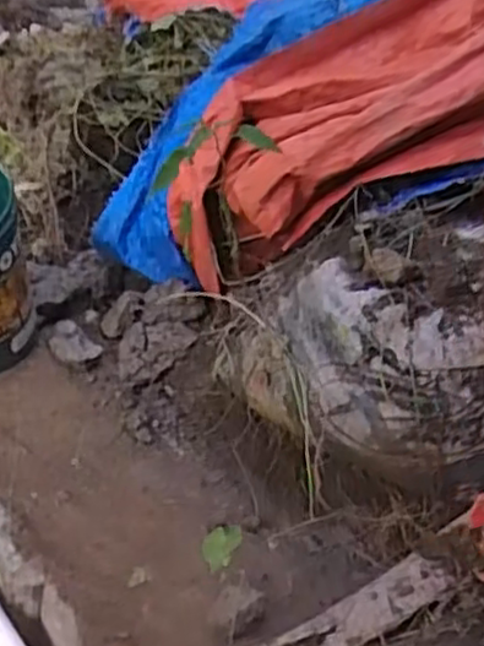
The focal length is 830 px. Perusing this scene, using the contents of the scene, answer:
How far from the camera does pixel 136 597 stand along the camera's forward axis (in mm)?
753

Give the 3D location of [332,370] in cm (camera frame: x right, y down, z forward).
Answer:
(8.4, 4.5, 76.8)

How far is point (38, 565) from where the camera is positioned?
2.493ft

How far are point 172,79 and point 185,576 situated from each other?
64.3 cm

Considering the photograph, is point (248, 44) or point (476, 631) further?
point (248, 44)

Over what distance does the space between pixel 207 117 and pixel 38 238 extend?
31.7 cm

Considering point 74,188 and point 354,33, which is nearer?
point 354,33

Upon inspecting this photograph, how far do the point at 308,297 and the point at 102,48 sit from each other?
0.65m

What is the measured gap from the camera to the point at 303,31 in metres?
1.05

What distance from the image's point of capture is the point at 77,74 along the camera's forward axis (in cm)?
123.0

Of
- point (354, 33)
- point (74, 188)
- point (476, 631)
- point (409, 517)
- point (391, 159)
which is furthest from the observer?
point (74, 188)

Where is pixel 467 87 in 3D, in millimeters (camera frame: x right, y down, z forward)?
(228, -238, 843)

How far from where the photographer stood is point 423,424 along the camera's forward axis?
0.75 m

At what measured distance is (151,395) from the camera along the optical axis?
0.95m

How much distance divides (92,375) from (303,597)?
380mm

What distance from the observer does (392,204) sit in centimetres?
88.2

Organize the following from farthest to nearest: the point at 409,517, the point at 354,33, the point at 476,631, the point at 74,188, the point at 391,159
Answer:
the point at 74,188
the point at 354,33
the point at 391,159
the point at 409,517
the point at 476,631

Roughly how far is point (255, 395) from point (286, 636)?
9.43 inches

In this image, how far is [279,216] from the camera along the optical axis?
0.94 metres

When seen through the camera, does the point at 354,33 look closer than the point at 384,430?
No

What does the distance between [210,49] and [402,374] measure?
0.62 meters

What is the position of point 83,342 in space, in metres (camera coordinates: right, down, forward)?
(-0.189, 0.024, 0.999)

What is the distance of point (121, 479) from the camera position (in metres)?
0.87
